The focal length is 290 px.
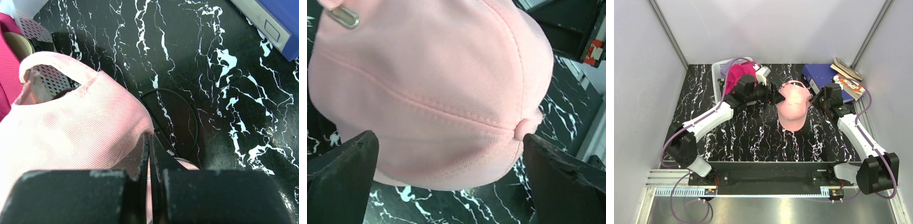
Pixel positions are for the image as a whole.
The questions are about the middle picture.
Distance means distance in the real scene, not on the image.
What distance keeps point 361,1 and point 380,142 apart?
0.091 m

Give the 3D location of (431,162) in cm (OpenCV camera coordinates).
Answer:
(-1.6, 3.2, 18.5)

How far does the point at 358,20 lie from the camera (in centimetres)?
18.0

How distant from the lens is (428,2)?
172 mm

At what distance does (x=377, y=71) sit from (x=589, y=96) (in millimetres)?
601

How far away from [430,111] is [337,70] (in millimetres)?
69

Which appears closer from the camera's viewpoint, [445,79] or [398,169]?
[445,79]

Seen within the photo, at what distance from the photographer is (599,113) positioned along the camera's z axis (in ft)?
2.156

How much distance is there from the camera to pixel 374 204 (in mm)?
345

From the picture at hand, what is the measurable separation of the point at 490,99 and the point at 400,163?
7.3 centimetres

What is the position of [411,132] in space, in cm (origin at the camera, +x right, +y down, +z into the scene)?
(-2.7, 1.2, 17.6)

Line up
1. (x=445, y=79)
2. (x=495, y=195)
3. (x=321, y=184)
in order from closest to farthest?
(x=321, y=184), (x=445, y=79), (x=495, y=195)

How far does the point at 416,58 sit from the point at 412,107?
29 mm

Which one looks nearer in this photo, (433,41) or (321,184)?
(321,184)

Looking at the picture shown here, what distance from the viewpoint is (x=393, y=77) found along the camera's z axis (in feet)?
0.549

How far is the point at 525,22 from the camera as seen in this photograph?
7.13 inches

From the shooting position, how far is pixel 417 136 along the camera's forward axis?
17.6cm

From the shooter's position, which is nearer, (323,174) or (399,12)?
(323,174)

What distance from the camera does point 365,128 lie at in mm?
187

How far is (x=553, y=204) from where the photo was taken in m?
0.106

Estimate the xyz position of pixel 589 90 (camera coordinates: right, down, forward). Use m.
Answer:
(0.306, -0.049, 0.665)

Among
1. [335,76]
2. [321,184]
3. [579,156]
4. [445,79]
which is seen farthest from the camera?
[579,156]

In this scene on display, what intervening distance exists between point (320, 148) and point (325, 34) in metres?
0.183
